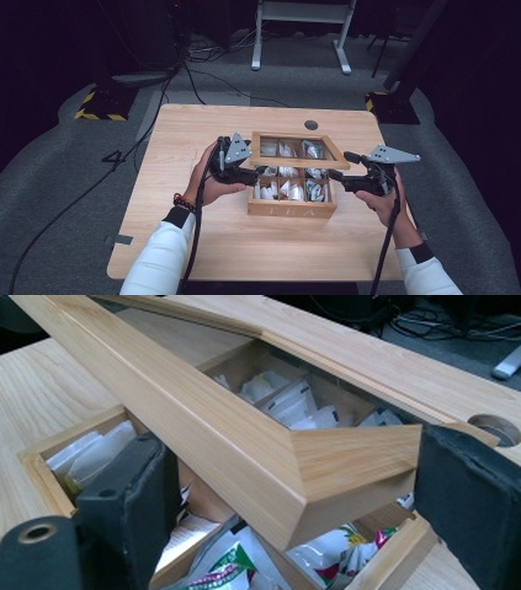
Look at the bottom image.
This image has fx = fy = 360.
pixel column 225, row 582 to pixel column 193, row 430 depth separation (mm) ... 104
camera range to pixel column 178, row 421 (mm) ... 91
camera proximity pixel column 348, row 337 vs pixel column 446, row 554 ... pixel column 446, row 554
